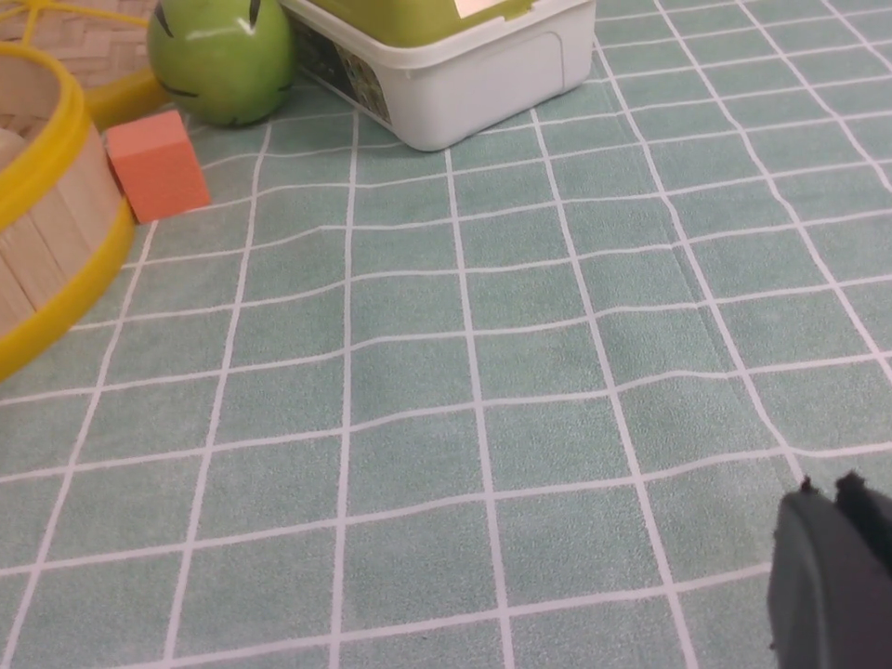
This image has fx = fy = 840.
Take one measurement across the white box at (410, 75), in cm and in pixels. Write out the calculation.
Physical span ≈ 16.2 cm
Endpoints: (309, 75), (588, 75)
Apparent span = 588 − 309 = 279 px
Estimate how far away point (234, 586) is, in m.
0.256
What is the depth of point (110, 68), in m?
0.495
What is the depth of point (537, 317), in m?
0.331
